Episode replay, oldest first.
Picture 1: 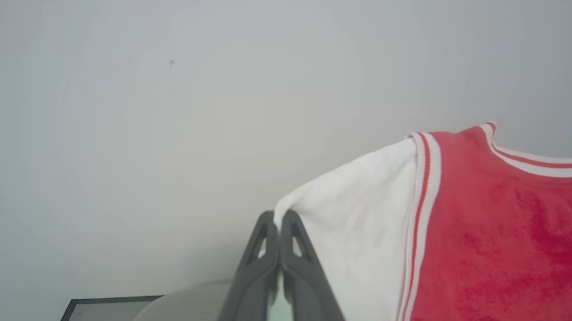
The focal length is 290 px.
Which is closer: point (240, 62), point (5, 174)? point (240, 62)
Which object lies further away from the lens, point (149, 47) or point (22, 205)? point (22, 205)
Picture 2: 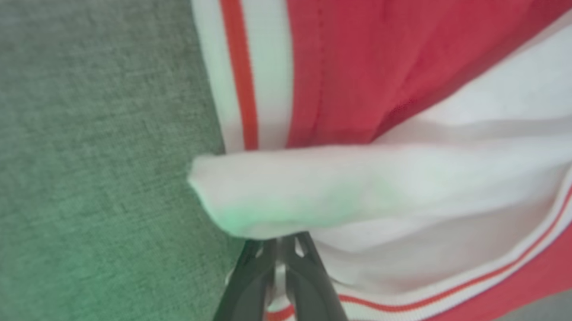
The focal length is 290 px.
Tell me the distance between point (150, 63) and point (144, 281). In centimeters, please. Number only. 5.7
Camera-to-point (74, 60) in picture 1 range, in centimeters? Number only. 36.8
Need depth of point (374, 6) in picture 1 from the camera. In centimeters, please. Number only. 34.8
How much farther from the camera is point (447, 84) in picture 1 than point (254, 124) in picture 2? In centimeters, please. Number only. 33.6
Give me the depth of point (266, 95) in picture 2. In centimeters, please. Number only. 7.0
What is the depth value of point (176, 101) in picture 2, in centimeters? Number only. 6.6
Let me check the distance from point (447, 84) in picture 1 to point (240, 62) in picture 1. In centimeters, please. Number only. 28.2
